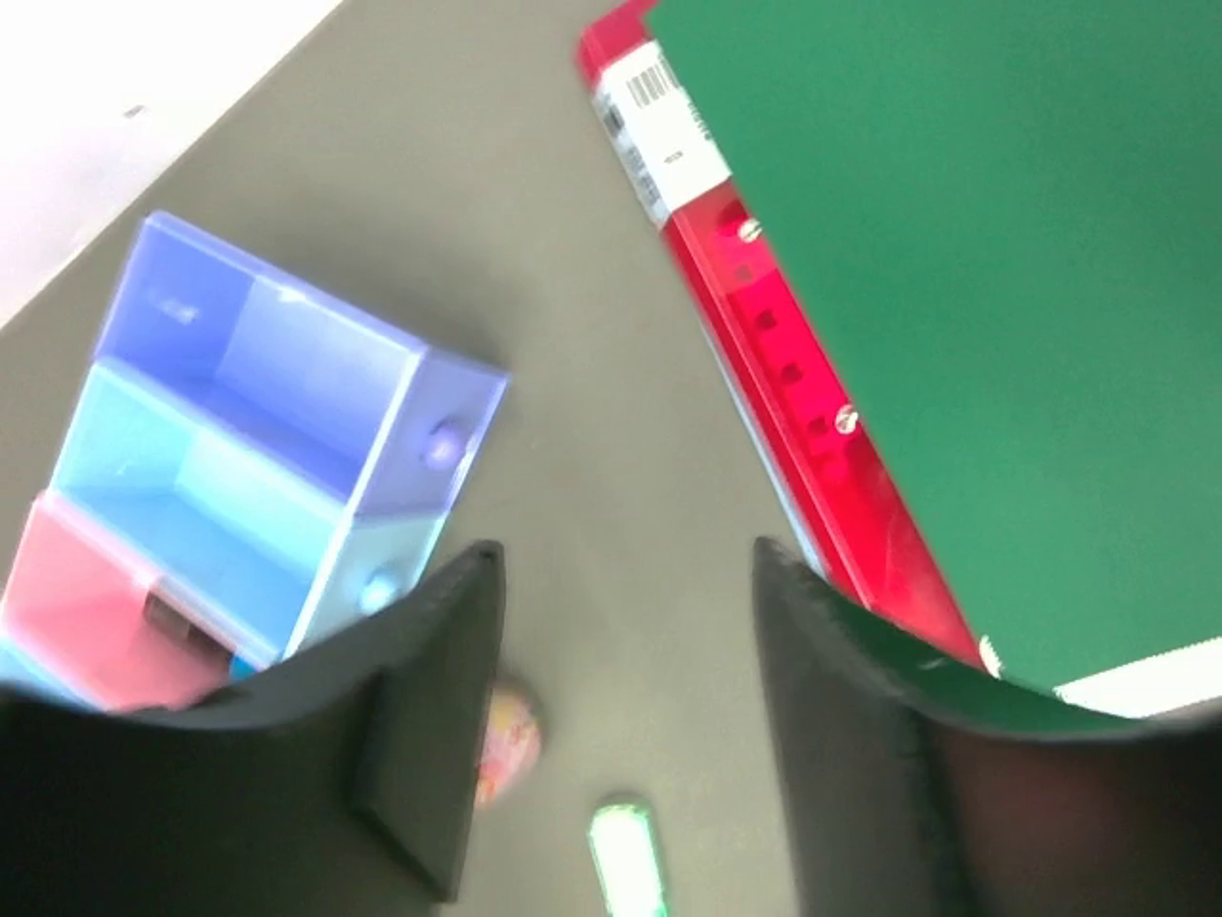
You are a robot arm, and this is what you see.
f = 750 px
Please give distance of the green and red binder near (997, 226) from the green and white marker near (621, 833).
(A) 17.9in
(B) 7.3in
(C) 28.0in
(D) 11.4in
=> (D) 11.4in
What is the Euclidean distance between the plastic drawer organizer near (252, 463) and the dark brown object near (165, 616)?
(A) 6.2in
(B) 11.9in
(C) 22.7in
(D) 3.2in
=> (A) 6.2in
